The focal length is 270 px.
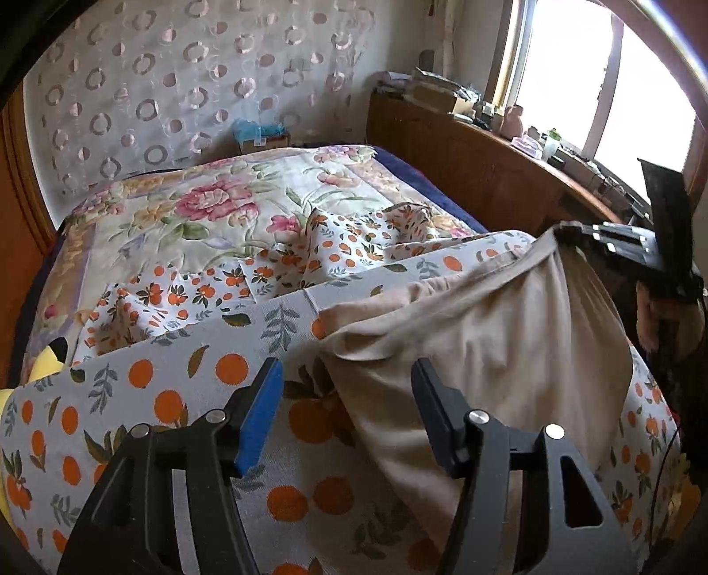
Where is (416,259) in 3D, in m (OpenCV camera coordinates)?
(0.061, -0.034, 0.232)

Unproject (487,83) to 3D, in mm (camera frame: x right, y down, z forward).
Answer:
(908, -1385, 1175)

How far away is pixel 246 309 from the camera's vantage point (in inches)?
6.78

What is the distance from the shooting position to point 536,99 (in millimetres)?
1050

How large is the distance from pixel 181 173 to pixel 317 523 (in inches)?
44.98

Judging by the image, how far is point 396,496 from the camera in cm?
10.8

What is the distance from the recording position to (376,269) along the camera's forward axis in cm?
21.6

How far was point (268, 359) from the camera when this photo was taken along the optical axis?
0.368 feet

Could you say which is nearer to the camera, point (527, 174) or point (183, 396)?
point (183, 396)

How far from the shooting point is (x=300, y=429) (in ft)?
0.419

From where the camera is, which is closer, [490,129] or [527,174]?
[527,174]

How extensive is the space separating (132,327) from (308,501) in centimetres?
40.4

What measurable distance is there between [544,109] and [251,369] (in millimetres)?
1966

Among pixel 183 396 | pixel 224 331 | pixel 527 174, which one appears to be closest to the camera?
pixel 183 396

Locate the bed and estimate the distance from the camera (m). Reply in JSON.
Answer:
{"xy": [177, 212], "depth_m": 0.675}

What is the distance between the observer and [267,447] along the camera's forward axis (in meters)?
0.119

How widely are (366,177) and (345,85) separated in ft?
3.613

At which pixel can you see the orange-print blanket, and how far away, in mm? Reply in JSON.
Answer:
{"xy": [186, 389], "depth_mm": 130}

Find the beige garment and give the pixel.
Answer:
[487, 336]

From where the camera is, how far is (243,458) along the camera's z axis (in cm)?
6.6
